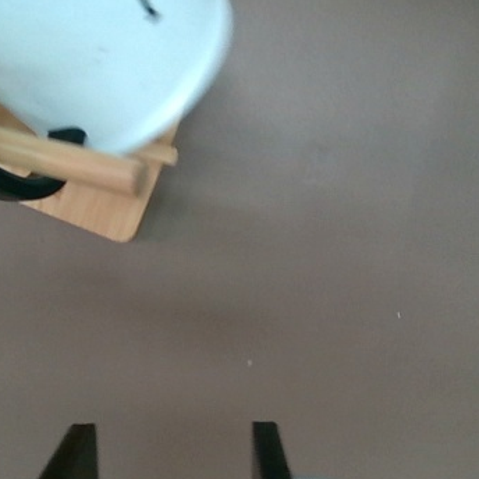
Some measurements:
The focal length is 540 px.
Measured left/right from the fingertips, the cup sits 2.3 cm left.
